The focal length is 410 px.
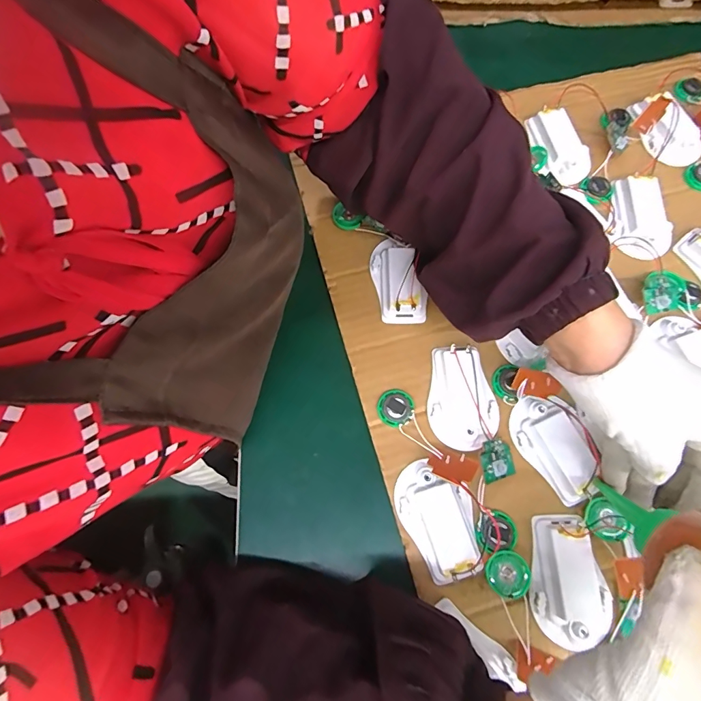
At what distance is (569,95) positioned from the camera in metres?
0.382

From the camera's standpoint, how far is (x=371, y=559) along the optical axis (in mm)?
294

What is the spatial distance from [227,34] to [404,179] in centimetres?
11.9

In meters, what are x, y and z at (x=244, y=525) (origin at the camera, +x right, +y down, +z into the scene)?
(-0.077, 0.127, 0.297)

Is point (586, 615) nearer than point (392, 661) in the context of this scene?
No

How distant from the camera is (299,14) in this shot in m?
0.195

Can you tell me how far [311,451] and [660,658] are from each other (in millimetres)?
222

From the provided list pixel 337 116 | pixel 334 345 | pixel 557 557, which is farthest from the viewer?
pixel 334 345

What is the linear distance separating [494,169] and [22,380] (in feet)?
0.823

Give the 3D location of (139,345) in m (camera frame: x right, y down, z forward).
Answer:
(-0.101, -0.002, 0.196)

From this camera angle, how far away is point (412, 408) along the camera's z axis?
0.314m

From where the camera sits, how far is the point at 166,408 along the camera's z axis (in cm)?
21.4

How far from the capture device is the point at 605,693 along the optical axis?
0.511ft

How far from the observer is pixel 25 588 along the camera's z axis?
7.67 inches

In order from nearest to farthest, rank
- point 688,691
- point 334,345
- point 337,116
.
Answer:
point 688,691
point 337,116
point 334,345

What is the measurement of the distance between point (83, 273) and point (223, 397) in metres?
0.108

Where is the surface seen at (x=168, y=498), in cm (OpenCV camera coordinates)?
(-43.5, 35.3, 97.9)

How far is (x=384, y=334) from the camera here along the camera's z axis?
1.114 feet

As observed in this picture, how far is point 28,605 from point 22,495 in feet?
0.197

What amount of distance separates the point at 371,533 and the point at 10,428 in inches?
8.98

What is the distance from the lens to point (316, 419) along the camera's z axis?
0.322 m

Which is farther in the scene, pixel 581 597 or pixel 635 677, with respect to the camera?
pixel 581 597
